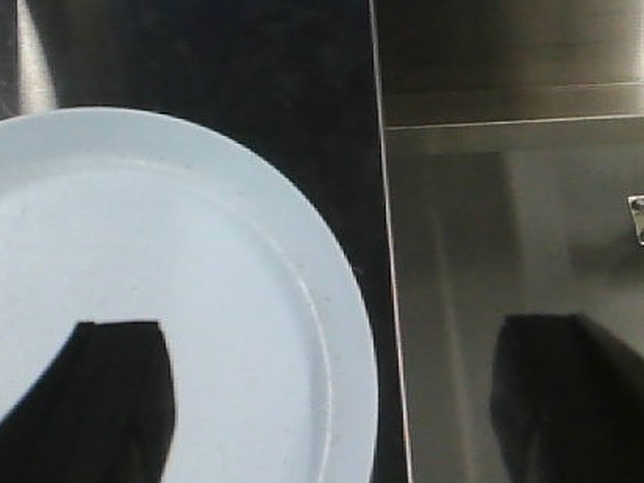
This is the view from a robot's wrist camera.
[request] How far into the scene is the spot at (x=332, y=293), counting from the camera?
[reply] 24.2 centimetres.
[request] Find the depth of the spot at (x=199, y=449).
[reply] 23.6 centimetres.
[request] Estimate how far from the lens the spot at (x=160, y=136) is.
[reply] 26.1 centimetres.
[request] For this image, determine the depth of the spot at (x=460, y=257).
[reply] 110.0 centimetres.
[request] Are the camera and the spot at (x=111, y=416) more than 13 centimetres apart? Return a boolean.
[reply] False
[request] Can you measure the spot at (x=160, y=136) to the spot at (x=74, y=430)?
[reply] 18.1 centimetres.
